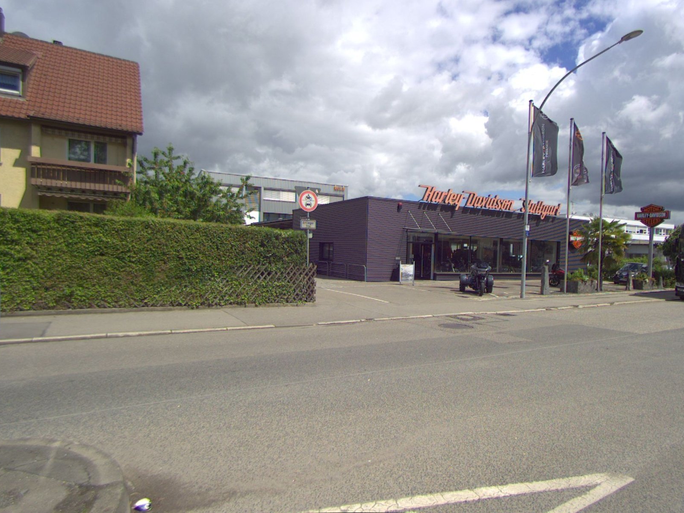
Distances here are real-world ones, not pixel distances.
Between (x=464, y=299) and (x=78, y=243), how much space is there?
1092cm

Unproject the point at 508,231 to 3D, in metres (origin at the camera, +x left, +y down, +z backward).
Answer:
(-10.96, -1.60, -27.18)

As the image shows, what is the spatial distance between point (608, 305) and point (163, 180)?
19.1 m

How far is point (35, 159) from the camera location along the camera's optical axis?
17.8 metres

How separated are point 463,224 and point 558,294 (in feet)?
29.8

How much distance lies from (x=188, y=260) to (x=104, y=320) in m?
2.39

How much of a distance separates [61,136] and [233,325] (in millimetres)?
16481

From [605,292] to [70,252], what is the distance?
69.4 feet

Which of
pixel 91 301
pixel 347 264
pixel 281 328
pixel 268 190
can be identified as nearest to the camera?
pixel 281 328

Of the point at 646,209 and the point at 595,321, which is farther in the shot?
the point at 646,209

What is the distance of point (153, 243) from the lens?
32.0 ft

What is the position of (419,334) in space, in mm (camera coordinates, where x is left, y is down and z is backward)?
(-1494, 1444, -7999)

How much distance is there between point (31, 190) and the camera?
18649 millimetres

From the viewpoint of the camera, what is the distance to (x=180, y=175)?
2224 cm

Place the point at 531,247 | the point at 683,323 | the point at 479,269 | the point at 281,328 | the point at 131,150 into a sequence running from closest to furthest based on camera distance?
1. the point at 281,328
2. the point at 683,323
3. the point at 479,269
4. the point at 131,150
5. the point at 531,247

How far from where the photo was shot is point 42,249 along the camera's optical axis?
8789mm

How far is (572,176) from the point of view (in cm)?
2006

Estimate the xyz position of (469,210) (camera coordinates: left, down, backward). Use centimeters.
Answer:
(-786, -272, -2564)

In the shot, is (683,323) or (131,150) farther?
(131,150)

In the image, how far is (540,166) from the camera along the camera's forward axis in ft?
58.8

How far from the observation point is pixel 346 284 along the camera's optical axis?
18.4 meters

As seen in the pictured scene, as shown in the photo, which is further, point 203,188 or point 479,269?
point 203,188

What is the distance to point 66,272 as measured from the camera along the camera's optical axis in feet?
29.6
